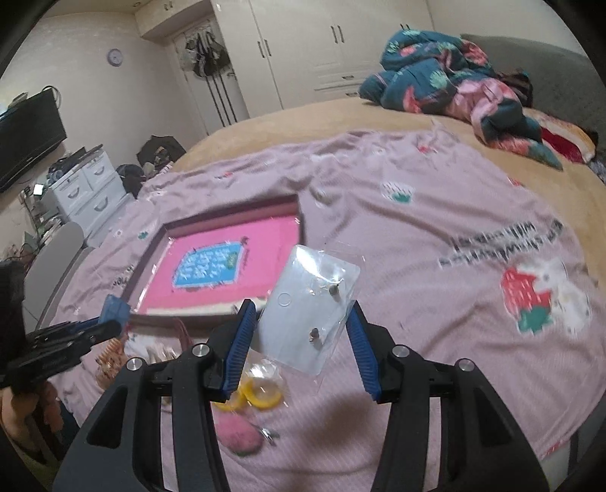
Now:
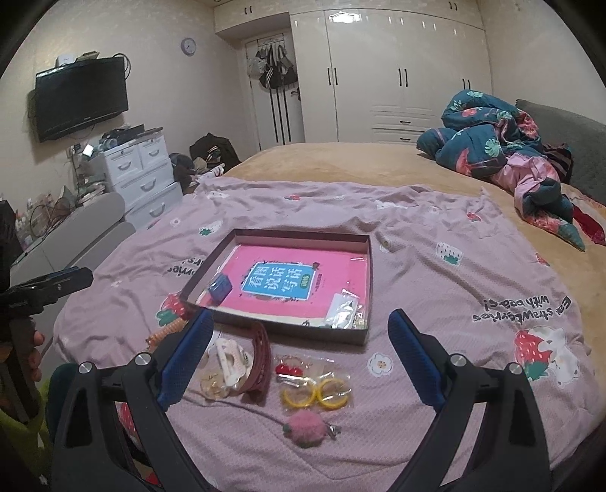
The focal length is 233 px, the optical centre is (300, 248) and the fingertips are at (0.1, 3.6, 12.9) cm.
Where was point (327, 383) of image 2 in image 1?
[254, 377]
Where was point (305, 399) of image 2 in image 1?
[231, 400]
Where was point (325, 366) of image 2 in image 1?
[252, 356]
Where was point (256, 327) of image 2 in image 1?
[178, 324]
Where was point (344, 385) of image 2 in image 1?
[275, 377]
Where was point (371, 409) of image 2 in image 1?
[313, 404]
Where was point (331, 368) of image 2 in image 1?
[259, 358]
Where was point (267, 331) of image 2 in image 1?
[189, 327]
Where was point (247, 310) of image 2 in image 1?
[178, 306]
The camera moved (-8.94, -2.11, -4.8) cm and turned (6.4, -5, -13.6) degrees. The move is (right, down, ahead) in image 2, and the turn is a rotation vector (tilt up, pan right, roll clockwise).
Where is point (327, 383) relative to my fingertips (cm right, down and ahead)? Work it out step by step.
Same point in image 1: (254, 377)
Lens distortion: too large to triangulate
Estimated depth ≈ 23.3 cm
Right of the camera ≈ 3.0 cm
Down from the camera ≈ 15.4 cm
Offset = (right, down, depth) - fingertips = (3.0, 15.4, 23.3) - (0.1, 3.6, 12.9) = (2.9, 11.8, 10.4) cm
Between the fingers? no
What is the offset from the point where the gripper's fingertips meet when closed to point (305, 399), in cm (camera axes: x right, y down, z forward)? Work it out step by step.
Same point in image 1: (231, 400)
Lens distortion: too large to triangulate
Estimated depth ≈ 22.2 cm
Right of the camera ≈ 0.6 cm
Down from the camera ≈ 16.9 cm
Offset = (right, down, depth) - fingertips = (0.6, 16.9, 22.2) - (0.1, 3.6, 12.9) = (0.5, 13.3, 9.3) cm
Between the fingers? no
